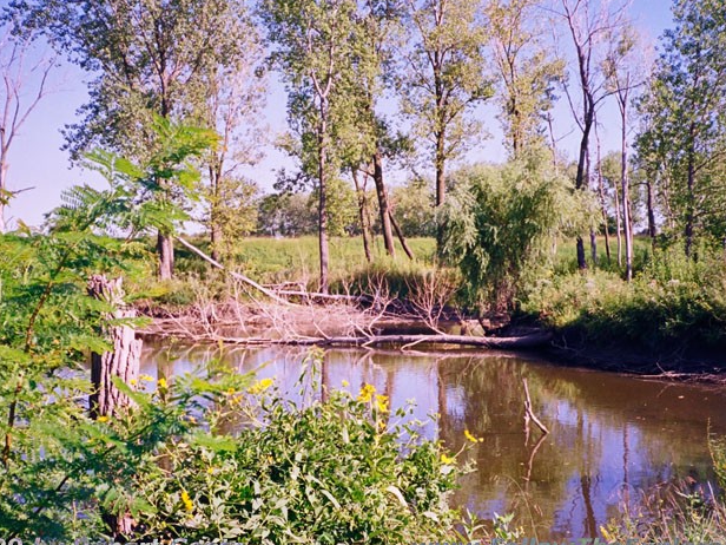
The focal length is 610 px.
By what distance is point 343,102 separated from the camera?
73.1ft

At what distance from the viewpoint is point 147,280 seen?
349cm

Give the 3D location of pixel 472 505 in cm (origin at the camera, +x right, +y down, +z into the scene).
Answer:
(101, 215, 565)

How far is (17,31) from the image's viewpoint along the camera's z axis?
71.1ft

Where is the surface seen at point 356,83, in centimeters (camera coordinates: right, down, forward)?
(-24, -711, 2316)

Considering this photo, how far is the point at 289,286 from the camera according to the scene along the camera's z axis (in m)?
20.2

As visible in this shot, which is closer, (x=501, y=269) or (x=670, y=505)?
(x=670, y=505)

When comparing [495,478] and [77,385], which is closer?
[77,385]

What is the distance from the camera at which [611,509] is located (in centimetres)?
560

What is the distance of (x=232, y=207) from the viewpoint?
22.8 meters

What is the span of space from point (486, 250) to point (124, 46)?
15341 millimetres

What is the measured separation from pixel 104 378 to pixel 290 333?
9.92m

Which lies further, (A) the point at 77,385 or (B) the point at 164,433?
(A) the point at 77,385

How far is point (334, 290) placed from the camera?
69.7ft

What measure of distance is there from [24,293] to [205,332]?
12.6 m

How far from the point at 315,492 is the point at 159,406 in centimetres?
109

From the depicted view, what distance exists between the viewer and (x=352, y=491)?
341cm

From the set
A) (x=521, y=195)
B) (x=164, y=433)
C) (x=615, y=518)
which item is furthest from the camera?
(x=521, y=195)

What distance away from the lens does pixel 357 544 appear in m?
3.40

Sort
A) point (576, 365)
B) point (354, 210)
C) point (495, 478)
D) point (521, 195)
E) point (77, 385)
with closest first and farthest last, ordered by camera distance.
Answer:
1. point (77, 385)
2. point (495, 478)
3. point (576, 365)
4. point (521, 195)
5. point (354, 210)

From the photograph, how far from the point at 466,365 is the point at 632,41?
44.3ft

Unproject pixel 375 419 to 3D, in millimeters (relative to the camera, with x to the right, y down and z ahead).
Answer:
(84, 983, 4112)

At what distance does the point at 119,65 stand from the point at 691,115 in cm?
1914
